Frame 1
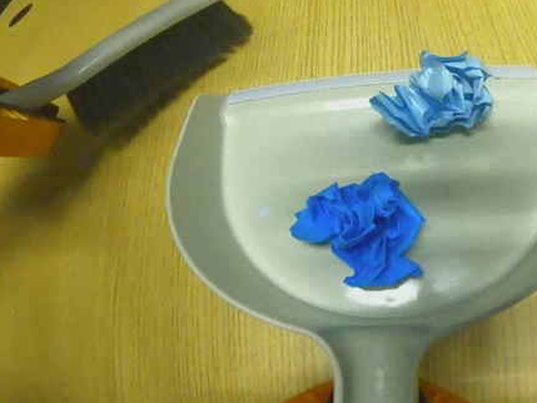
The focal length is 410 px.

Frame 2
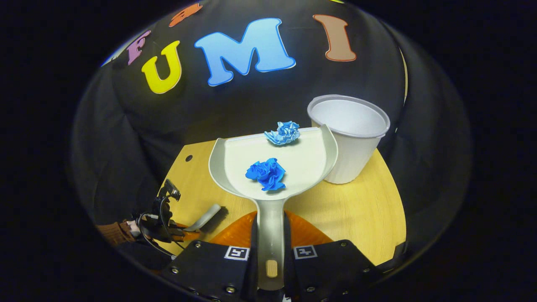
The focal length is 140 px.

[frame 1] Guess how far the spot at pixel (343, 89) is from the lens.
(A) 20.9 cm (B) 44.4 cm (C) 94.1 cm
A

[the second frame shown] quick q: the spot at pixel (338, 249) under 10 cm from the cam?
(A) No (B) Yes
B

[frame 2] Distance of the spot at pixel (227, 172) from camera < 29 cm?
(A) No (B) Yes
B

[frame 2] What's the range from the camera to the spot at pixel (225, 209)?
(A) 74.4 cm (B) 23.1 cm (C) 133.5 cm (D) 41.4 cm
D

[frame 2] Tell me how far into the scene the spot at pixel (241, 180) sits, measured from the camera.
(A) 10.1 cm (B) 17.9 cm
B

